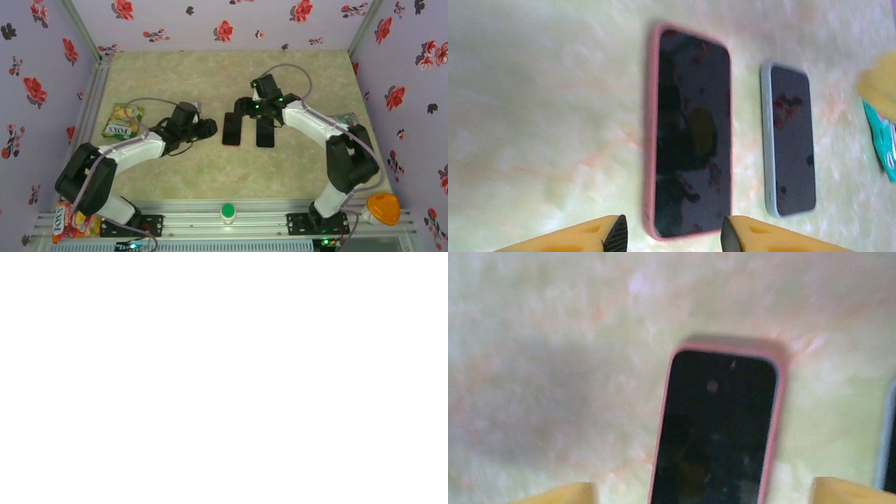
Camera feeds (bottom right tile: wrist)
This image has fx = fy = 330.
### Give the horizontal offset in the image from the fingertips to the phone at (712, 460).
7mm right

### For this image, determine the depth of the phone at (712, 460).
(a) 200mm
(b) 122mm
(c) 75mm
a

